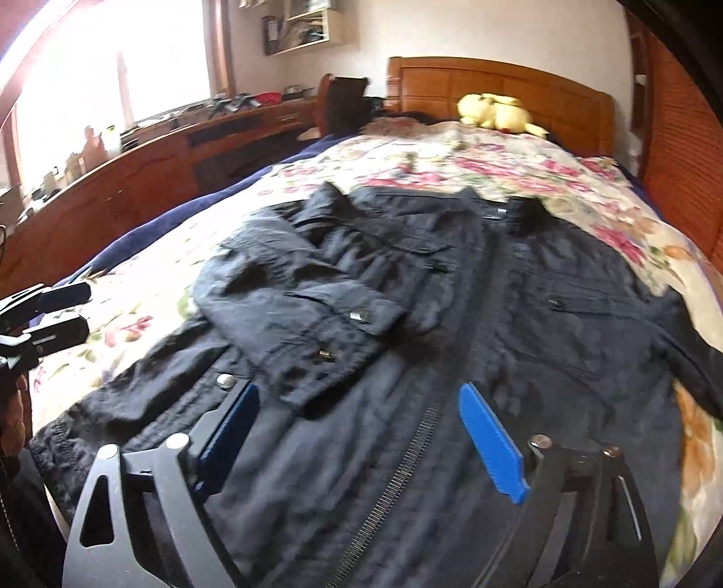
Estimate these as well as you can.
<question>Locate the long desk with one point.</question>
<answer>[136, 181]</answer>
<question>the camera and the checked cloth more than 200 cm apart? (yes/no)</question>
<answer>not in the image</answer>
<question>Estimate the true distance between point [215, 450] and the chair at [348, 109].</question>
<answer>about 148.3 cm</answer>
